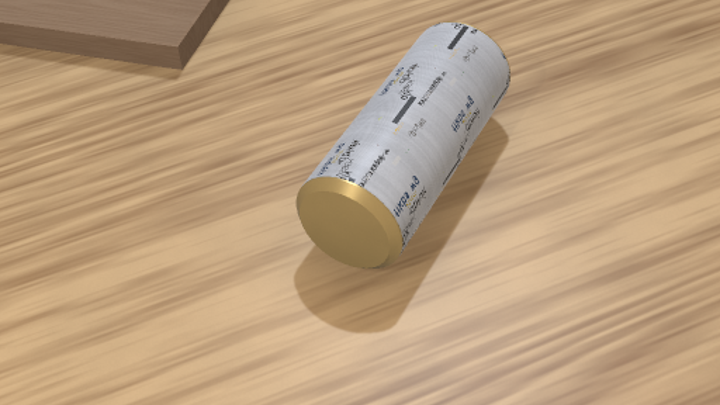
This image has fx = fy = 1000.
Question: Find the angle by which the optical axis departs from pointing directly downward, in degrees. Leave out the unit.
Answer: 45

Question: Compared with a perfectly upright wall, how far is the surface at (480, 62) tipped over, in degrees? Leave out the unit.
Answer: 50

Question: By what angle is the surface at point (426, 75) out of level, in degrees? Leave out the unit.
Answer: 2

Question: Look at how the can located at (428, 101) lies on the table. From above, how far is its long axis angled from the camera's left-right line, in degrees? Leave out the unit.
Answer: 63

